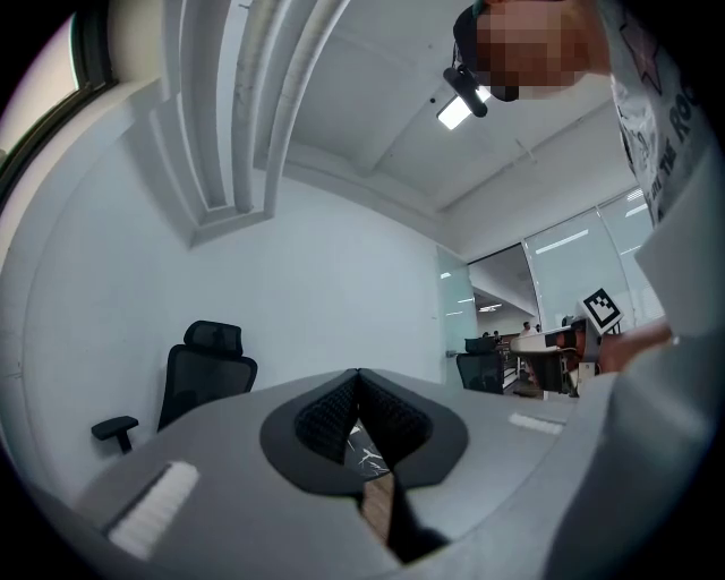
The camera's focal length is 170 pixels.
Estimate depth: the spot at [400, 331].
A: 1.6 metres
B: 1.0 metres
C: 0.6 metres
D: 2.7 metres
A
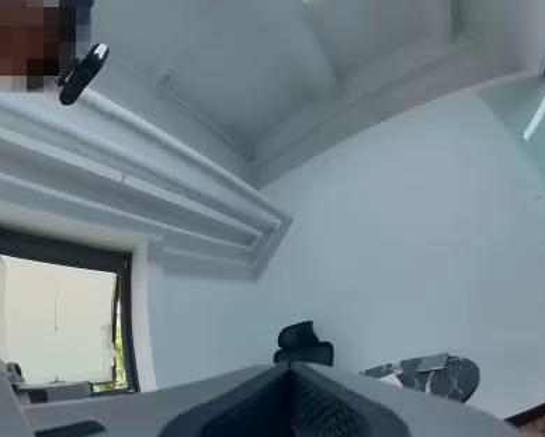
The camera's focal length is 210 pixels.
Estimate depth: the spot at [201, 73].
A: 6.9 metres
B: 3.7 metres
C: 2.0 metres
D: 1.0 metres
C
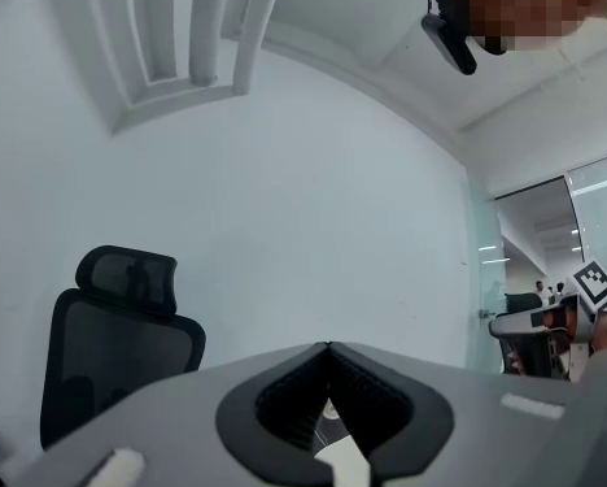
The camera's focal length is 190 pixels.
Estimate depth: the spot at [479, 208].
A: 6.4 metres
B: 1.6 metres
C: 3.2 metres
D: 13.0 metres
B
